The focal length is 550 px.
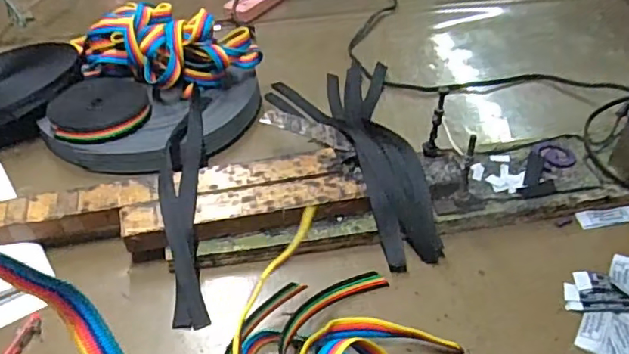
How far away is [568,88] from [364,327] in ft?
1.670

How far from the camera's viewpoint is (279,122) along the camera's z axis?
59.7cm

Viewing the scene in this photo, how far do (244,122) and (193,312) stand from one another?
27.2cm

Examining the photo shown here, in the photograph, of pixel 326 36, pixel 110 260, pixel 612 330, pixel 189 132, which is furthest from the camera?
pixel 326 36

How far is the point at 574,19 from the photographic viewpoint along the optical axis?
118.0cm

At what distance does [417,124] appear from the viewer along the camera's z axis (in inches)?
27.67

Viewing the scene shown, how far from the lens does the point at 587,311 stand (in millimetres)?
464

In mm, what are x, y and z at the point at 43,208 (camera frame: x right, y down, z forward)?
(-251, 31, 511)

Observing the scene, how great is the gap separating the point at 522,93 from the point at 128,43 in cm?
50.5

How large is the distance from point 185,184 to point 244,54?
0.220m

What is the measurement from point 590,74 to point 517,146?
24.3 centimetres

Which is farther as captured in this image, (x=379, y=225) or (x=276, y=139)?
(x=276, y=139)

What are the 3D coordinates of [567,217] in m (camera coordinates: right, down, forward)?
(0.257, 0.042, 0.552)

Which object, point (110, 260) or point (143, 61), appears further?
point (143, 61)

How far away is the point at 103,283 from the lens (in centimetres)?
49.0

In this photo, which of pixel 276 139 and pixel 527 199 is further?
pixel 276 139

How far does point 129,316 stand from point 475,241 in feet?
1.082

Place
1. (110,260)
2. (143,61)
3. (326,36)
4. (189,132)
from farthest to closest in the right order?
(326,36)
(143,61)
(189,132)
(110,260)

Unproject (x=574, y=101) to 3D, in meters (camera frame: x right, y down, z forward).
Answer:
(0.341, -0.096, 0.730)

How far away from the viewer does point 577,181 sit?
0.571m

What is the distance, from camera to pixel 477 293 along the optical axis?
0.485 metres

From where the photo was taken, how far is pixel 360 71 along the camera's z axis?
780 millimetres

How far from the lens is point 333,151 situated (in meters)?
0.570
